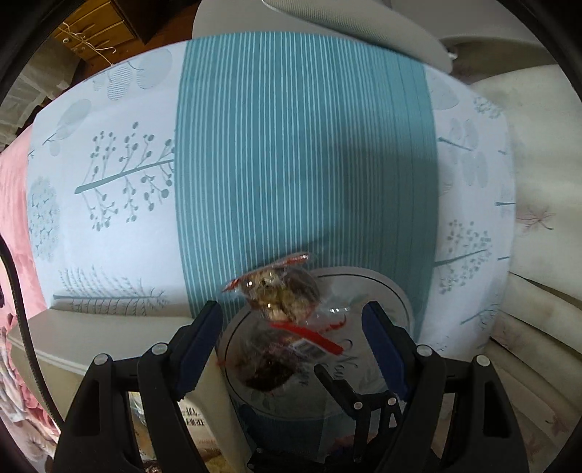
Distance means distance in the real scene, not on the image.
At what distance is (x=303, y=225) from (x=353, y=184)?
51 mm

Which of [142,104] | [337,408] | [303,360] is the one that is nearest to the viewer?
[142,104]

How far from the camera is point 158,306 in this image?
16.0 cm

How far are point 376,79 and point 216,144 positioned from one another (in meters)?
0.15

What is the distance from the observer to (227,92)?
0.441 feet

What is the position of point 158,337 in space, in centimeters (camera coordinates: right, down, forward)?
(-9.4, 6.4, 13.1)

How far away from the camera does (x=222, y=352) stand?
177mm

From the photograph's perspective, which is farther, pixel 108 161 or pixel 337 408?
pixel 337 408

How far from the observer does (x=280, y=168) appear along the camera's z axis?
0.506ft

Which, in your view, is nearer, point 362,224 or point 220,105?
point 220,105

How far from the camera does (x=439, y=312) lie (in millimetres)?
214

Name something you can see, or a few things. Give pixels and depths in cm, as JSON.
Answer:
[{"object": "table", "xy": [120, 203], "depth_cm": 13.8}, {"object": "nut snack", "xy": [280, 295], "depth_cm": 13.7}]

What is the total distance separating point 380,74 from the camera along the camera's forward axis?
0.483 ft

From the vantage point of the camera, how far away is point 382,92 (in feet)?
0.50

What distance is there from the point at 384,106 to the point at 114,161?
231mm

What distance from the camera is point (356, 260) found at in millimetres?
180

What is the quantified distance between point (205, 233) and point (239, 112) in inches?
3.65

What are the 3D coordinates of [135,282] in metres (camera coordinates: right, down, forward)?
(-0.128, 0.029, 0.152)
